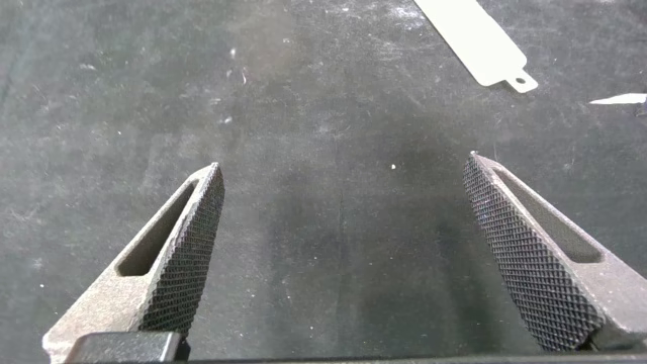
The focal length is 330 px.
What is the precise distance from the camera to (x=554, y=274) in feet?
0.25

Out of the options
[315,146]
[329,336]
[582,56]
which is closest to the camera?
[329,336]

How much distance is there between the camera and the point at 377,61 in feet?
0.82

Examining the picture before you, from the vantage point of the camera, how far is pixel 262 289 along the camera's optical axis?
187 millimetres

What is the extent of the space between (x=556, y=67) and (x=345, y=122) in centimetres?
17.2

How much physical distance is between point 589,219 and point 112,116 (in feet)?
1.07

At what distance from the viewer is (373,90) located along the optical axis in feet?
0.79

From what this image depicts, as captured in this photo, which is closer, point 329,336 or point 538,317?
point 538,317

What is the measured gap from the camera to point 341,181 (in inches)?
8.35

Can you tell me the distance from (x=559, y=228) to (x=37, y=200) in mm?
273

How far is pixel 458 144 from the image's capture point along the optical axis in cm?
22.1

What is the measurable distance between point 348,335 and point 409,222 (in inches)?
2.93

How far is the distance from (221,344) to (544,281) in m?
0.16

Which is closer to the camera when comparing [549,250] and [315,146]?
[549,250]

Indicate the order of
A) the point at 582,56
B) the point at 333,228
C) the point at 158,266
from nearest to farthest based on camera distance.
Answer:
the point at 158,266, the point at 333,228, the point at 582,56

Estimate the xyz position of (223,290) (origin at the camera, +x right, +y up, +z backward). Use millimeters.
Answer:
(-54, -63, -187)

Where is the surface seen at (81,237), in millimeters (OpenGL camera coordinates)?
(-145, -35, -199)

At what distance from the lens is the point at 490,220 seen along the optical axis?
0.341 feet

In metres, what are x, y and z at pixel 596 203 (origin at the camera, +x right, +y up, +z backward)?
(0.177, -0.015, -0.204)

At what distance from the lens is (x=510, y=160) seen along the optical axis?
0.711 feet

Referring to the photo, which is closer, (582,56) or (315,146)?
(315,146)

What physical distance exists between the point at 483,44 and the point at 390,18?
7.7 centimetres

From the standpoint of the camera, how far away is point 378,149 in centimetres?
22.1
